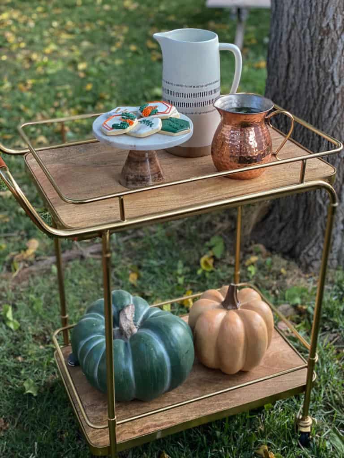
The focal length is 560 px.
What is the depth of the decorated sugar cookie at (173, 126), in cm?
121.5
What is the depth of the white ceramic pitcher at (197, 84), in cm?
134.4
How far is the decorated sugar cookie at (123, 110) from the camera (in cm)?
130.8
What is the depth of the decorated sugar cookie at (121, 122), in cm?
120.1
